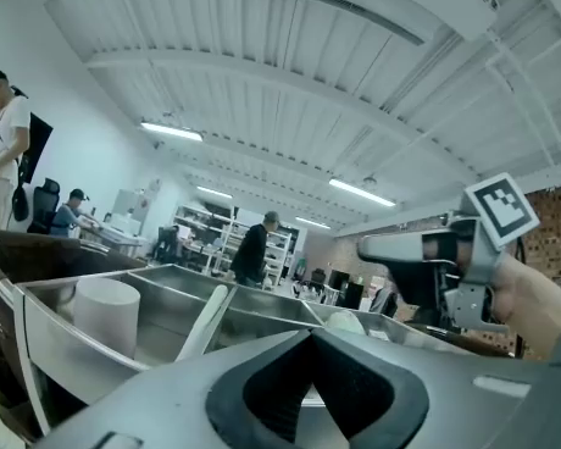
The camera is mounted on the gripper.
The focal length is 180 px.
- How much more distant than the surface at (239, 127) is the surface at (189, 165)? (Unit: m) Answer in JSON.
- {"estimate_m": 1.49}
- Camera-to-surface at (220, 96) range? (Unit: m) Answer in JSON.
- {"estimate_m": 2.15}
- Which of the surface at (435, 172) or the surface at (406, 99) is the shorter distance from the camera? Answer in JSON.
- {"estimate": "surface at (406, 99)"}
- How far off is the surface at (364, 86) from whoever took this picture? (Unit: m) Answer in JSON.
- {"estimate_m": 1.39}
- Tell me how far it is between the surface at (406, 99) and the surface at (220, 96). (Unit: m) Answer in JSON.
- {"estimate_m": 2.22}
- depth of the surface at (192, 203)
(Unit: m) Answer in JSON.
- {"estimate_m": 4.46}
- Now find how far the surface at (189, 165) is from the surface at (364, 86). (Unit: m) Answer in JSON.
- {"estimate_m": 4.11}
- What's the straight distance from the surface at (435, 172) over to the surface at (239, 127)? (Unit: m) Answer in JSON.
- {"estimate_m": 3.01}
